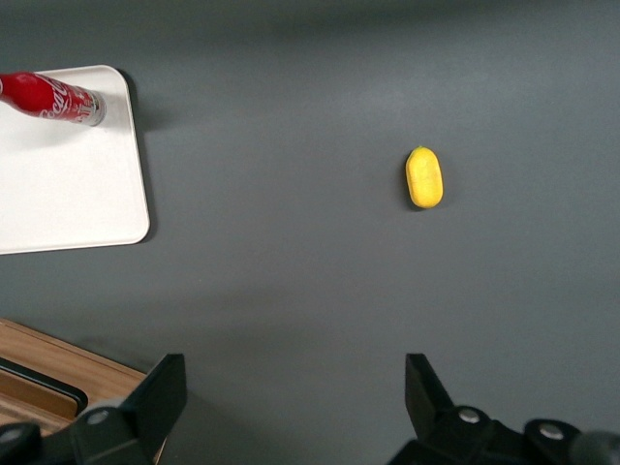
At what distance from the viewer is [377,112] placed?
545mm

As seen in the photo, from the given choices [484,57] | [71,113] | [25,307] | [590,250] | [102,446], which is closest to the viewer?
[102,446]

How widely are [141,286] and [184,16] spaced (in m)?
0.412

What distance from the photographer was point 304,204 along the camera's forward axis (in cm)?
57.0

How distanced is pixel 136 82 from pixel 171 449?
610 mm

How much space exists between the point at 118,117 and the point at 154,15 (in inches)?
6.10

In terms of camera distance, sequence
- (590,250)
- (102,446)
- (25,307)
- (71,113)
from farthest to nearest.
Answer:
1. (25,307)
2. (590,250)
3. (71,113)
4. (102,446)

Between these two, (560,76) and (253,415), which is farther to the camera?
(253,415)

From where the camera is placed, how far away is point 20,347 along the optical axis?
55.8 cm

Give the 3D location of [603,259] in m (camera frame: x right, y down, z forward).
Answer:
(0.447, 0.040, 0.572)

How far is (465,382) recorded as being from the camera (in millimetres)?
612

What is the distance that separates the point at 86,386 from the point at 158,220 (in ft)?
0.851

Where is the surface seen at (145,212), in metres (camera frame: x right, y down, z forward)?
(-0.262, -0.032, 0.578)

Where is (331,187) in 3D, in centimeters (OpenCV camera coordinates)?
(2.6, -6.9, 56.5)

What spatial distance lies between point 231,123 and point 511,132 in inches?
16.25

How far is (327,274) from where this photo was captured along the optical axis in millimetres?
587

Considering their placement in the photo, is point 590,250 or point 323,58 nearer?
point 323,58

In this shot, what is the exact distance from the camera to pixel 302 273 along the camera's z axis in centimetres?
58.8

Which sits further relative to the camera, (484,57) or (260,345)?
(260,345)

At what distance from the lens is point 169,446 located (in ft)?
2.117

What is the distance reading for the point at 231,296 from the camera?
0.597m

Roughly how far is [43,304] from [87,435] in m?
0.654

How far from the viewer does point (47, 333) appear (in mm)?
616
